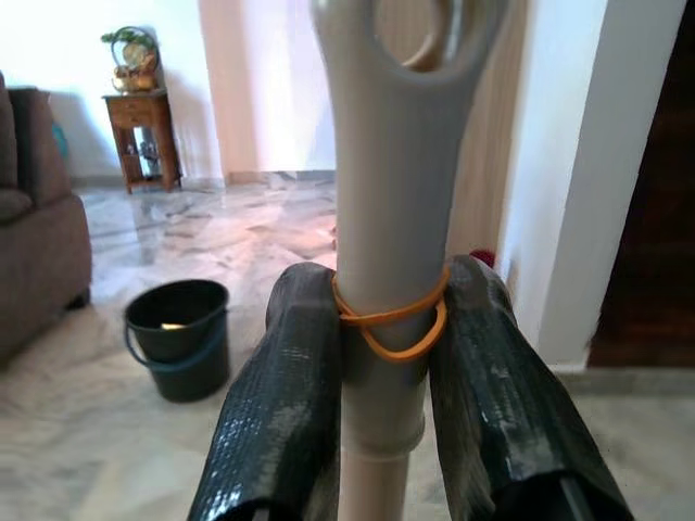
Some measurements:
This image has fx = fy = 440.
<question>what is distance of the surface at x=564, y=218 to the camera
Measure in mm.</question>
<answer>1017 millimeters</answer>
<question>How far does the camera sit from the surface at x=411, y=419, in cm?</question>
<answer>9.8 centimeters</answer>
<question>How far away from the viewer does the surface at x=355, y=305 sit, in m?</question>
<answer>0.077 meters</answer>
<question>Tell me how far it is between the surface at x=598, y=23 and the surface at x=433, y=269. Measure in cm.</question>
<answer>105.9 centimeters</answer>
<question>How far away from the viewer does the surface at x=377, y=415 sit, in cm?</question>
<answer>9.2 centimeters</answer>
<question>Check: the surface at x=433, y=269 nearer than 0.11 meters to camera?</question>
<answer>yes</answer>
